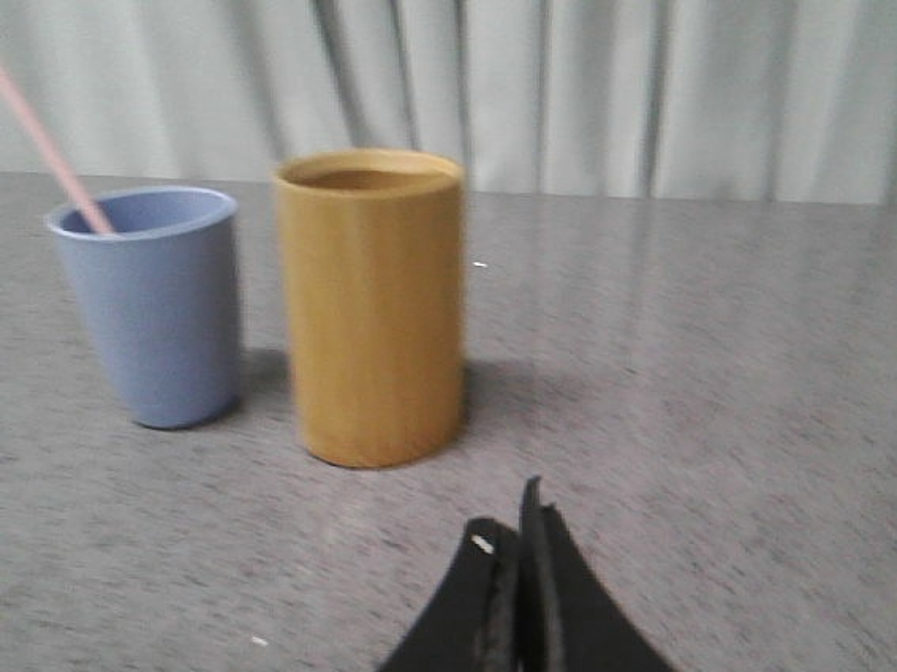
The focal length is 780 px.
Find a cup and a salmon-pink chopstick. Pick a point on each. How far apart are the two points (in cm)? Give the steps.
Cup: at (152, 285), depth ≈ 34.5 cm
Salmon-pink chopstick: at (22, 109), depth ≈ 35.1 cm
Gap in the image plane ≈ 10.0 cm
Depth gap = 35.1 - 34.5 = 0.6 cm
Straight-line distance = √(gap in the image plane² + depth gap²) = √(10.0² + 0.6²) = 10.0 cm
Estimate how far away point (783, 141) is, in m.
0.73
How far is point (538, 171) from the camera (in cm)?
76.7
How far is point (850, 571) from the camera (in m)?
0.30
